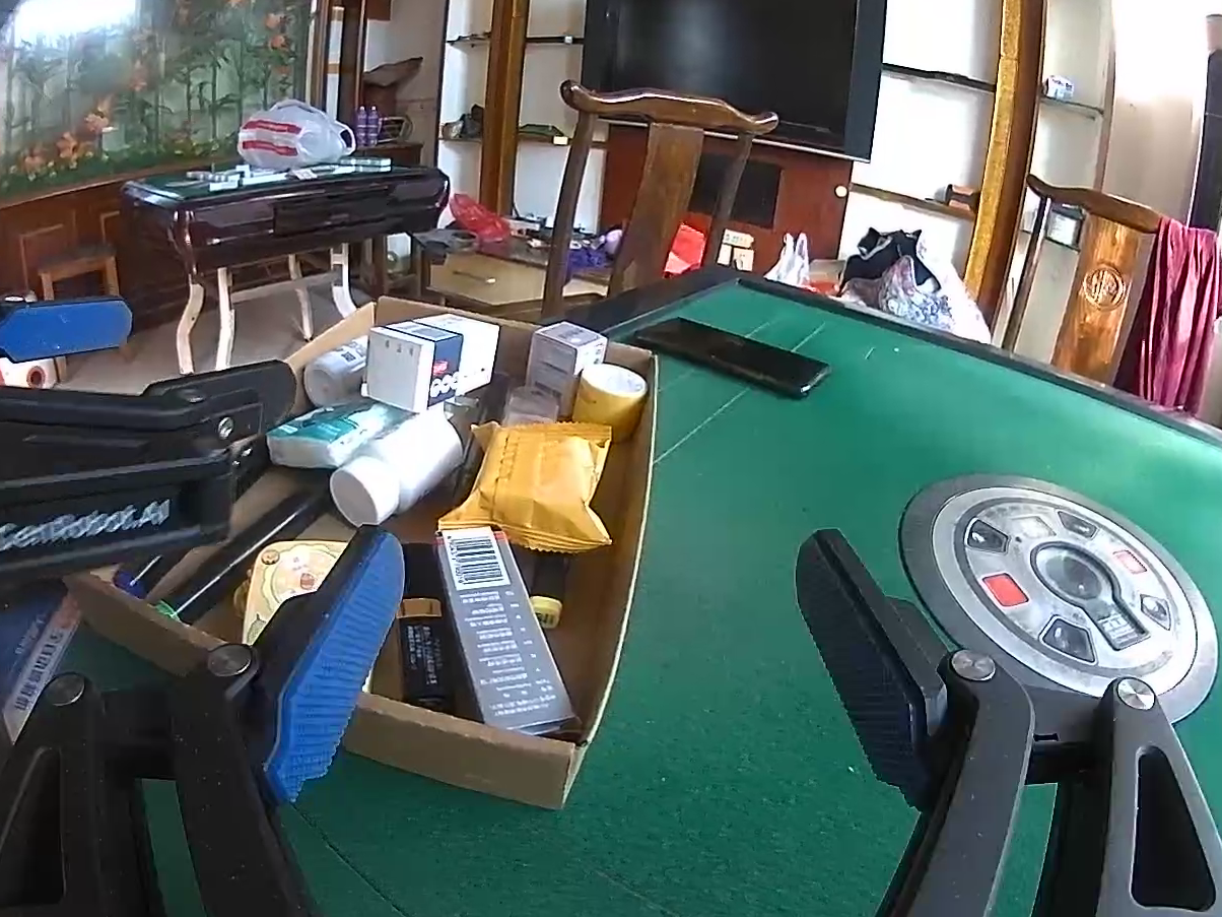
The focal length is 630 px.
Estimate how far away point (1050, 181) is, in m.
1.63
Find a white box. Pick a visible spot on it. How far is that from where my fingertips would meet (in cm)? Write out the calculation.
Where the fingertips would meet: pixel (601, 554), depth ≈ 12.9 cm
White box: pixel (563, 347), depth ≈ 37.3 cm
Ahead = object depth - fingertip depth = 37.3 - 12.9 = 24.4 cm
Right of the fingertips ≈ -2.0 cm
Down from the fingertips ≈ -5.6 cm
Total distance = √(ahead² + right² + down²) = √(24.4² + (-2.0)² + (-5.6)²) = 25.1 cm
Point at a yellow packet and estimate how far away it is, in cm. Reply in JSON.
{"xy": [541, 471], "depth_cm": 24.8}
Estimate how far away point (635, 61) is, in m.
2.30
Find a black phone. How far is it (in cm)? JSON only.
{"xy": [766, 366], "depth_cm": 49.6}
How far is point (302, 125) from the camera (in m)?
1.58
